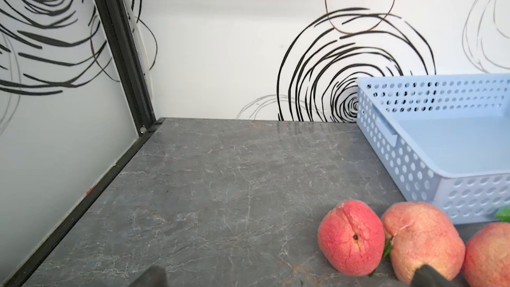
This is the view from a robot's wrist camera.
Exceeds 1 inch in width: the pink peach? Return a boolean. true
